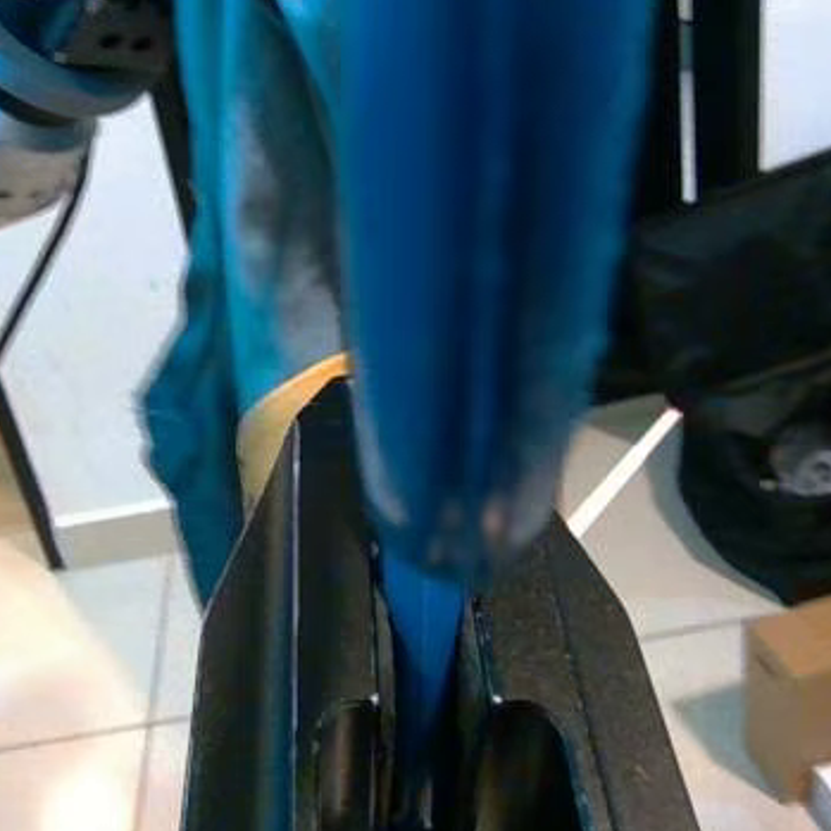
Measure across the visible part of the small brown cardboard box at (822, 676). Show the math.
Actual size: about 15.6 cm
Edge pixels: (822, 598), (822, 760)
Size in the image = 760 - 598 = 162 px
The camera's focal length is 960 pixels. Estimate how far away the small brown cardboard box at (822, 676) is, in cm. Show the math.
Depth = focal length * actual size / size in the image = 960 * 15.6 / 162 = 92.4 cm
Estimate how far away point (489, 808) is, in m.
0.069
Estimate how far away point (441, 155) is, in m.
0.062
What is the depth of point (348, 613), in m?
0.064
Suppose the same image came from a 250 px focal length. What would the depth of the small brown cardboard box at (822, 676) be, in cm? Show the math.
Depth = focal length * actual size / size in the image = 250 * 15.6 / 162 = 24.1 cm
